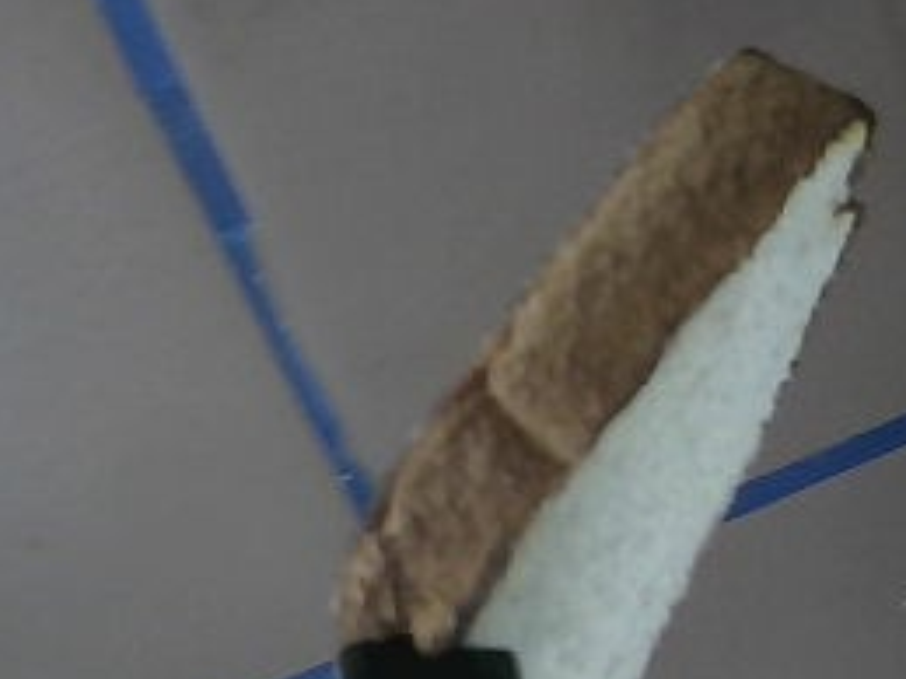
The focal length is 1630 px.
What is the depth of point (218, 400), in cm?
39.9
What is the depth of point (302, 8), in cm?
36.1
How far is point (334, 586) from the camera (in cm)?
42.8
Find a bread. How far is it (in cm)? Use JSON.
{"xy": [547, 516], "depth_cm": 14.5}
